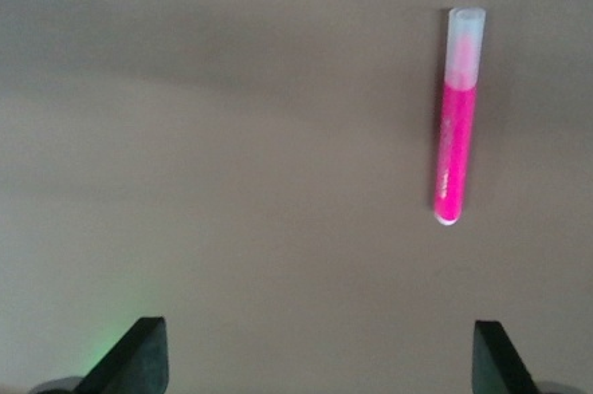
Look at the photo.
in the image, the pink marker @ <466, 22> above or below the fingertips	above
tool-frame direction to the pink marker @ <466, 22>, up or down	up
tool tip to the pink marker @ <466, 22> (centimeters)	15
